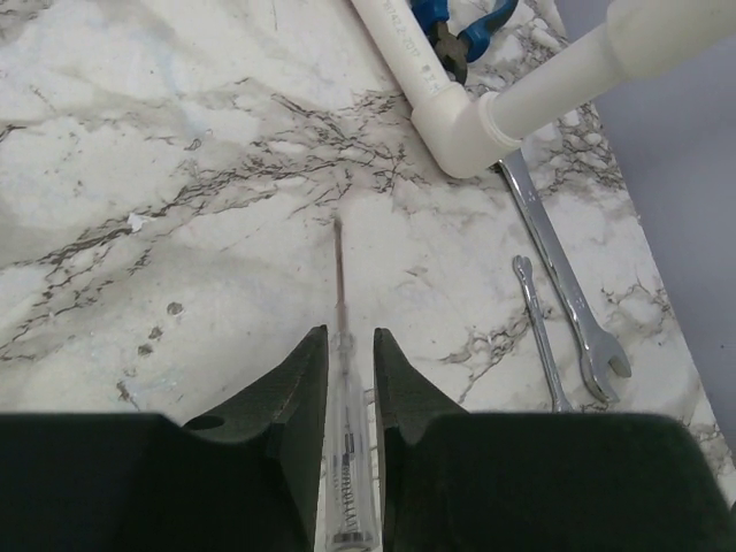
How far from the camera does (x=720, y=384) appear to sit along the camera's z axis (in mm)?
391

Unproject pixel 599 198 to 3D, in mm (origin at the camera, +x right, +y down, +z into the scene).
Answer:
(182, -66, 358)

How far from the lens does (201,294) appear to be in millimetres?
185

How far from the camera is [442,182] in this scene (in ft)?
0.886

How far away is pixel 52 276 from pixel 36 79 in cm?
7.8

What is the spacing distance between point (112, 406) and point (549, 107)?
8.59 inches

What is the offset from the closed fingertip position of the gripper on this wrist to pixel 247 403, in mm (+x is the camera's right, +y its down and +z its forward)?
(-17, 4, -64)

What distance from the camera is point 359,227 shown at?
9.14 inches

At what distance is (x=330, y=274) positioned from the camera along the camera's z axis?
218 millimetres

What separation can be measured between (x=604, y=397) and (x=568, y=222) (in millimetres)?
125

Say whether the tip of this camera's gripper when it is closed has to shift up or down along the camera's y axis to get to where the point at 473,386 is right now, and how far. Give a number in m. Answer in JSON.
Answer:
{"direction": "down", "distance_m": 0.039}

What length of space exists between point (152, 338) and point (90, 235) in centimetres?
4.5

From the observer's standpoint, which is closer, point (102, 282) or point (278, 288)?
point (102, 282)

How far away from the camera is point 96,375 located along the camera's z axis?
159mm

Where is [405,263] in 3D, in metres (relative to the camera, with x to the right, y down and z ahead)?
(0.018, -0.009, 0.242)

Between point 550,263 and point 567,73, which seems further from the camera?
point 550,263

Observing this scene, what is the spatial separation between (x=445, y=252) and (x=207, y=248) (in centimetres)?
13.1

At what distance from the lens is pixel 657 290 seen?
1.225ft

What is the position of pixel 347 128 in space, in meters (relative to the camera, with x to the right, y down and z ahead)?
(-0.013, -0.083, 0.243)

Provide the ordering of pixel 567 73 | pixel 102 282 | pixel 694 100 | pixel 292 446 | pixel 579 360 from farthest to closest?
pixel 694 100 > pixel 579 360 > pixel 567 73 > pixel 102 282 > pixel 292 446

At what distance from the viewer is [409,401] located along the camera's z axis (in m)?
0.085

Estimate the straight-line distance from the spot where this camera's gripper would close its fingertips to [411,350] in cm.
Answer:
8.9

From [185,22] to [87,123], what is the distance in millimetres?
71

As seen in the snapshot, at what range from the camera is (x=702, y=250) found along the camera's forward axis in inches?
14.76

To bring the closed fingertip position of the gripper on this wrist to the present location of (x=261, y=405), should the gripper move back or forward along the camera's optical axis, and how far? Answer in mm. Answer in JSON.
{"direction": "back", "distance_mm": 65}

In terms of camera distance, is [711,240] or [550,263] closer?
[550,263]

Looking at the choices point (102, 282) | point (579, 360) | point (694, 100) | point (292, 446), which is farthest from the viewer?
point (694, 100)
